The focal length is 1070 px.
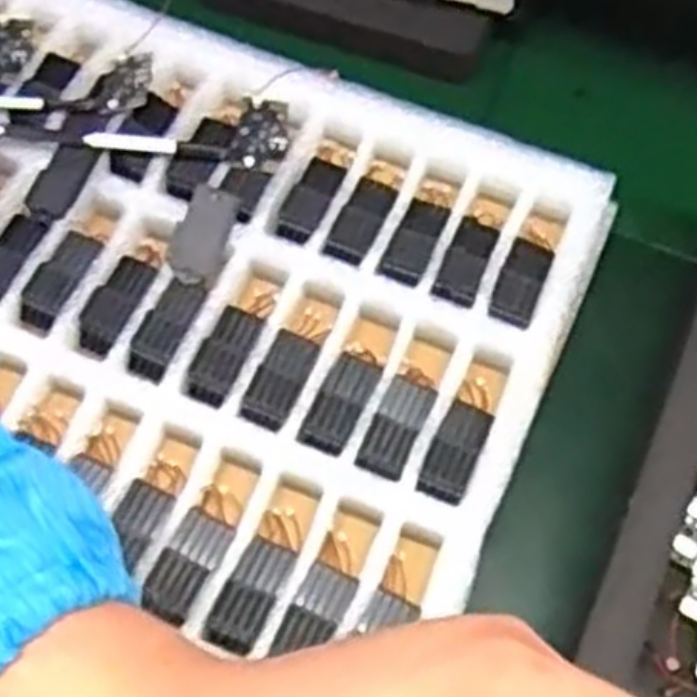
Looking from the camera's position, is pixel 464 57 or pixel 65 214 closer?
pixel 65 214

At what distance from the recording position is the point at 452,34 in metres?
0.55

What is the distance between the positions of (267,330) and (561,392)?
16.5cm

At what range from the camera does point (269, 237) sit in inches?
17.55

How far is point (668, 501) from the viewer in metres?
0.40

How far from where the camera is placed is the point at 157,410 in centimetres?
40.9

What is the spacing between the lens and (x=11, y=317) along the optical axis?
424 mm

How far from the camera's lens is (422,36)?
55.4cm

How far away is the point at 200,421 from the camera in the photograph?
0.41m

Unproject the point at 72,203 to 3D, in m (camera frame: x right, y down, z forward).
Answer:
(-0.114, -0.060, 0.447)

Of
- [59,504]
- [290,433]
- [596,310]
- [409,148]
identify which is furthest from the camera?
[596,310]

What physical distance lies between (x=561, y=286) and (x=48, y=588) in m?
0.25

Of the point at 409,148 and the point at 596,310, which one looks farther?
the point at 596,310

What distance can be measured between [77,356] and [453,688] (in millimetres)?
247

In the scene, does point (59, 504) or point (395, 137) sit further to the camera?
point (395, 137)

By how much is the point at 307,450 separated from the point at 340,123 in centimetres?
15.6

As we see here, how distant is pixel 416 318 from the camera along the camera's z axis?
0.43 metres

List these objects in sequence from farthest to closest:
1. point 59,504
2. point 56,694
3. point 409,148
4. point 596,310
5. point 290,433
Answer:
1. point 596,310
2. point 409,148
3. point 290,433
4. point 59,504
5. point 56,694

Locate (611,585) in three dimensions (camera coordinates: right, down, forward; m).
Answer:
(0.095, 0.085, 0.385)

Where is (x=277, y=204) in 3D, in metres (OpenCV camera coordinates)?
(-0.030, -0.061, 0.452)

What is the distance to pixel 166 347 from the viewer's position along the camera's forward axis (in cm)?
42.3

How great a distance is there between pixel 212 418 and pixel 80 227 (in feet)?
0.34

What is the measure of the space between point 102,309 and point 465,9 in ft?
0.87
